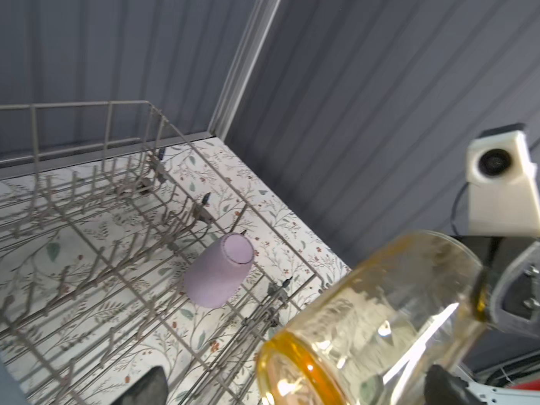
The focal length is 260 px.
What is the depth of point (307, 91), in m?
0.642
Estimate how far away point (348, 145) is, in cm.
64.8
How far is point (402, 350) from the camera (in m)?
0.119
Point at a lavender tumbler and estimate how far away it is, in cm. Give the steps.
Pixel: (216, 274)
Edge pixels: (191, 300), (248, 240)
Apparent span = sqrt((248 - 191)**2 + (300 - 240)**2) = 83 px
Real span ~ 12.1 cm
Depth = focal length * real span / apparent span = 260 * 12.1 / 83 = 37.9 cm
